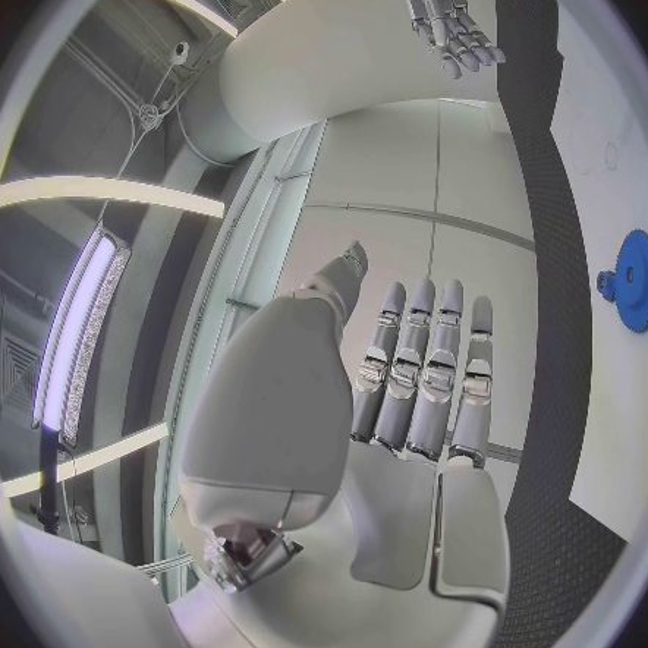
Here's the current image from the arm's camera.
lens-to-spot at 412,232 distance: 94 cm
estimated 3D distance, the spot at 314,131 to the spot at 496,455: 262 cm
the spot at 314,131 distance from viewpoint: 182 cm
